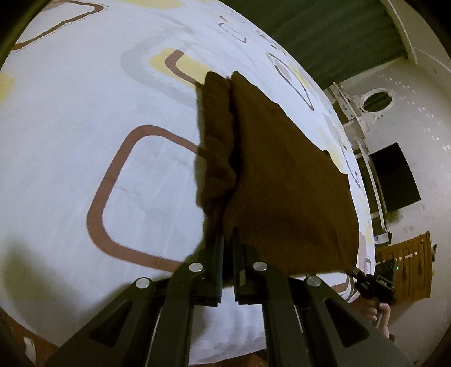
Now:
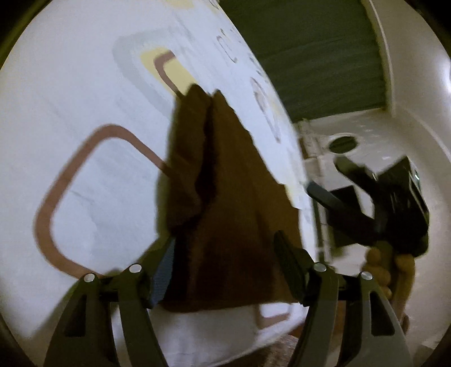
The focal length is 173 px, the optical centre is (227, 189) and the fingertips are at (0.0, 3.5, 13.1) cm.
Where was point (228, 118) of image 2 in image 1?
[252, 95]
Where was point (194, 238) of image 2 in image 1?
[233, 208]
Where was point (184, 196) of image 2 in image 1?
[222, 172]
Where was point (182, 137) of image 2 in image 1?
[211, 121]
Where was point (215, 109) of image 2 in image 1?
[236, 90]
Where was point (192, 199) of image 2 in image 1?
[230, 173]
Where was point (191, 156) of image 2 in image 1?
[223, 135]
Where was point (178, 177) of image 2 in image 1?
[213, 157]
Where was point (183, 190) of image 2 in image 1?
[219, 167]
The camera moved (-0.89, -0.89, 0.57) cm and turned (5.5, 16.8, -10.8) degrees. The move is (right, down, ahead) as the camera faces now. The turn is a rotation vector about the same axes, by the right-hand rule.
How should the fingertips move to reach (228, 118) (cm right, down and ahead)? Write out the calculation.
In image 1: (252, 95)
Lens distortion: too large to triangulate
Estimated depth ≈ 21.4 cm
Right of the camera ≈ 0.2 cm
Down from the camera ≈ -9.2 cm
From the fingertips = (right, down, depth) - fingertips = (0.2, -9.2, 21.4) - (0.0, 3.5, 13.1) = (0.2, -12.7, 8.3) cm
If I closed now, would that point be between the fingertips? no
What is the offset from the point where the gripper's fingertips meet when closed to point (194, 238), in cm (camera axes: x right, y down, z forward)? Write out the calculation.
In image 1: (233, 208)
Lens distortion: too large to triangulate
Estimated depth ≈ 11.4 cm
Right of the camera ≈ -2.3 cm
Down from the camera ≈ 3.4 cm
From the fingertips = (right, down, depth) - fingertips = (-2.3, 3.4, 11.4) - (0.0, 3.5, 13.1) = (-2.3, -0.1, -1.7) cm
If I closed now, would that point be between the fingertips? maybe
